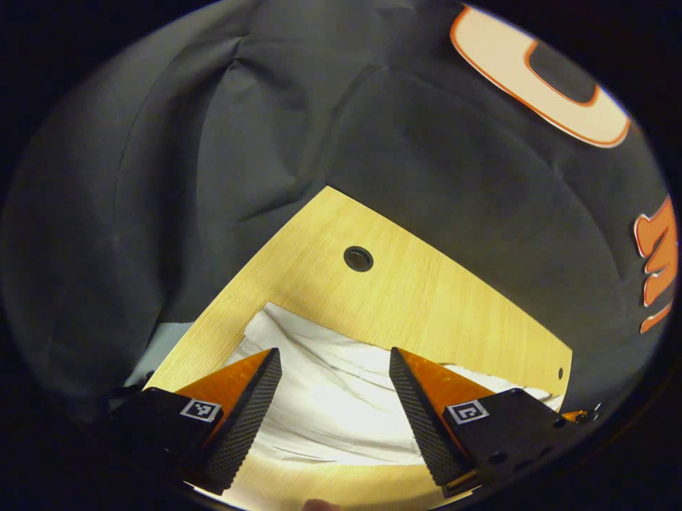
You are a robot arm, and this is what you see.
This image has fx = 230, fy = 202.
* **the wooden table located at (380, 291) depth value (millimetres):** 368
* **viewer distance to the spot at pixel (325, 365) (millimetres):** 261
* **additional distance the spot at pixel (355, 211) beyond the spot at pixel (234, 111) (millimetres):** 231
* **estimated depth of the spot at pixel (468, 234) (millimetres):** 401
* **closer one (the spot at pixel (501, 235), the spot at pixel (423, 101)):** spot at pixel (423, 101)
